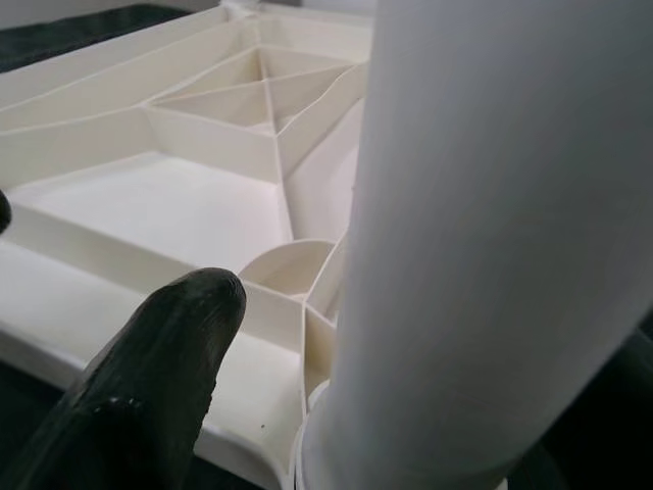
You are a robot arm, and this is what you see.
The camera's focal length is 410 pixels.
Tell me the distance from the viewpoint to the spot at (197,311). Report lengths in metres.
0.074
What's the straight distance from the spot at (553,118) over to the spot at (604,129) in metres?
0.004
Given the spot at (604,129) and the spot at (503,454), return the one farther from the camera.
spot at (503,454)
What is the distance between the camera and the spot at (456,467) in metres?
0.060
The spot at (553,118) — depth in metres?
0.033
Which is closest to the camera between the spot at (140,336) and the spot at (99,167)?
spot at (140,336)
